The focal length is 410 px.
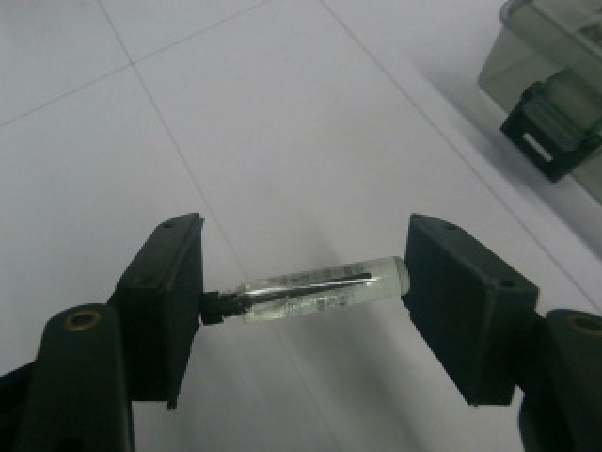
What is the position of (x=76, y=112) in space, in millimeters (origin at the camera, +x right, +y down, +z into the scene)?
(-100, -51, 173)

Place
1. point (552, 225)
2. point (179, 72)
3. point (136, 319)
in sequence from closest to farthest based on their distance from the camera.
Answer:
point (136, 319), point (552, 225), point (179, 72)

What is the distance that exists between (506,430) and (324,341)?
5.8 cm

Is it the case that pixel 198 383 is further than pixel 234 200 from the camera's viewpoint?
No

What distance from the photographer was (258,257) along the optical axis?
0.479 ft

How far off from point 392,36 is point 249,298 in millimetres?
151

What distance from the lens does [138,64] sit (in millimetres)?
182

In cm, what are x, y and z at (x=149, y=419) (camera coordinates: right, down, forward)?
(-4.8, 6.1, 12.6)

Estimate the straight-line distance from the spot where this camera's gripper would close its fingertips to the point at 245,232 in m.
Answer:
0.04

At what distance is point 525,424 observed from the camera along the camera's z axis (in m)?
0.07

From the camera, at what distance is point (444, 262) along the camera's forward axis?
82 mm

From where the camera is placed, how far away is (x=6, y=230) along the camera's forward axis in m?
0.15

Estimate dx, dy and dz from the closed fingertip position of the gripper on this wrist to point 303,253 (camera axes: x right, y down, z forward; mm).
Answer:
(2, 3, 34)

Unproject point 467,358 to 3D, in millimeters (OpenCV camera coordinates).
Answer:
(30, 24, 76)

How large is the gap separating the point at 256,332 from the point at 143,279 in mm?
74

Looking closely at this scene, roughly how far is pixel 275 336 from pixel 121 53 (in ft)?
0.49

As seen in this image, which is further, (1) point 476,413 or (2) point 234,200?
(2) point 234,200

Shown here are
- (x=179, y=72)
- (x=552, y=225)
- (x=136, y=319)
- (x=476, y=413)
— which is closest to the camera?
(x=136, y=319)

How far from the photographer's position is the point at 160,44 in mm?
187

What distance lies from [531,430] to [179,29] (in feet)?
0.66

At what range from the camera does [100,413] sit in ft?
0.15

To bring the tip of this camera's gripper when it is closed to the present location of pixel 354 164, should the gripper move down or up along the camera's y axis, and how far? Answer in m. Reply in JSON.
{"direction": "up", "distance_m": 0.030}

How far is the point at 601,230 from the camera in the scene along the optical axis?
0.15 metres

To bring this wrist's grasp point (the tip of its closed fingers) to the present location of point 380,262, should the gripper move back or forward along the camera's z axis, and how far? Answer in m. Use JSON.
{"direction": "back", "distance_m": 0.024}

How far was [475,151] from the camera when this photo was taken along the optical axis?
16.0cm

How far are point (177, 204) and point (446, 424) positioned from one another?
11.7 centimetres

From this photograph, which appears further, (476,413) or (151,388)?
(476,413)
